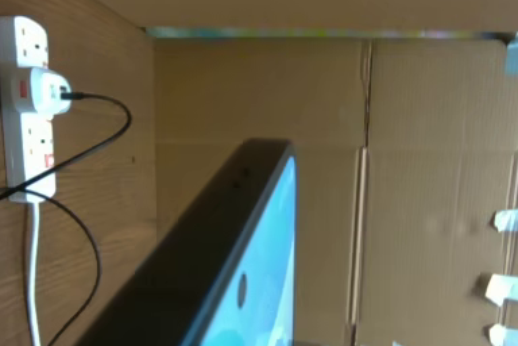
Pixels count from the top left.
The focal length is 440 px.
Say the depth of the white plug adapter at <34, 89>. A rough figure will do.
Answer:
It's 46 cm away.
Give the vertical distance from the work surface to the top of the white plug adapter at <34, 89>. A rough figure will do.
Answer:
It reaches 6 cm.
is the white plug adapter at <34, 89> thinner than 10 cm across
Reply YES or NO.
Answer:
YES
